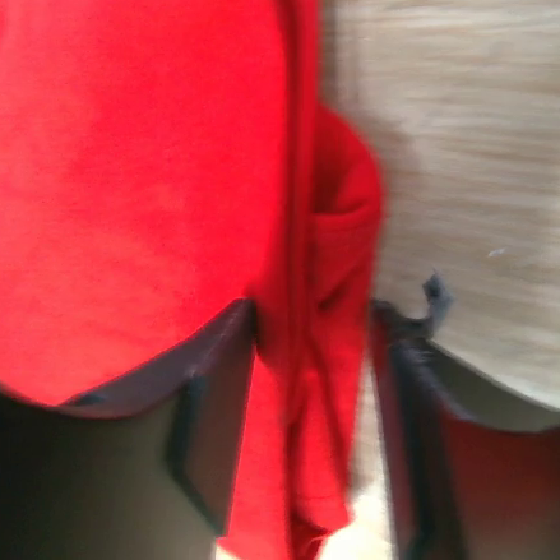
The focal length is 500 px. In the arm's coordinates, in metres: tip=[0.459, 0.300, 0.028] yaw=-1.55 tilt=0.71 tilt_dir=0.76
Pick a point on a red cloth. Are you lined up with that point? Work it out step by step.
Red cloth: pixel (132, 163)
Spot straight below the gripper: (310, 313)
Offset right in the image ≈ -0.060 m
Offset up in the image ≈ 0.040 m
Image right, in the arm's axes = (cos(yaw), sin(yaw)) = (cos(-1.55), sin(-1.55)) = (0.021, -1.000)
Image up, in the arm's axes = (-sin(yaw), cos(yaw)) = (1.000, 0.021)
Move = offset right × image right + offset up × image up = -0.060 × (0.021, -1.000) + 0.040 × (1.000, 0.021) = (0.039, 0.061) m
New position = tip + move = (0.459, 0.300) + (0.039, 0.061) = (0.498, 0.361) m
Distance to move = √(0.039² + 0.061²) = 0.072 m
Lined up (within 0.02 m)? 0.072 ≥ 0.02, so no
